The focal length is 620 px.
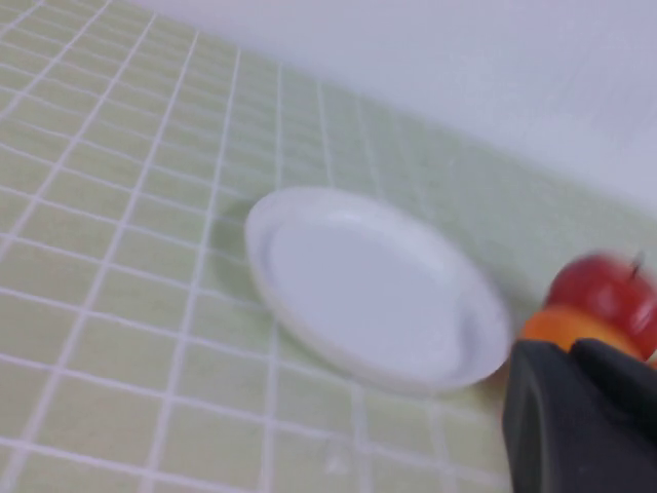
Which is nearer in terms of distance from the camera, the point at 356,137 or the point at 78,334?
the point at 78,334

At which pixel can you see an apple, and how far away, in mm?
[608,293], 370 mm

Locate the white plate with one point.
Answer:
(370,289)

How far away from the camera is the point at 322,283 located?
1.296 feet

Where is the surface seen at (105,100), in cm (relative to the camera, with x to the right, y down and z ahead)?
(-17.0, -12.0, 48.6)

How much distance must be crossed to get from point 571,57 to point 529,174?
5.66 inches

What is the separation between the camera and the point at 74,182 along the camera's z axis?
0.382 metres

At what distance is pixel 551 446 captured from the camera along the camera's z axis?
0.250 feet

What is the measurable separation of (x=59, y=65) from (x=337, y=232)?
0.267 metres

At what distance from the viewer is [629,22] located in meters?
0.721

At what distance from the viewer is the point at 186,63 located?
24.38 inches

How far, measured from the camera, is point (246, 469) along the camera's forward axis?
0.265m

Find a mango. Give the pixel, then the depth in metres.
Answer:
(565, 327), 0.367 metres

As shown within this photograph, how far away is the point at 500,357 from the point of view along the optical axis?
38.5 centimetres

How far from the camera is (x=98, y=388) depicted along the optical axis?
0.267 m

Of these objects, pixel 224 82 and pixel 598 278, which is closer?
pixel 598 278

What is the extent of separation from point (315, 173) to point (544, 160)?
41.4cm

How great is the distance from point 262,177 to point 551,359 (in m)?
0.402

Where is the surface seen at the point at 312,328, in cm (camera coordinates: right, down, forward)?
(-0.6, 3.9, 32.6)
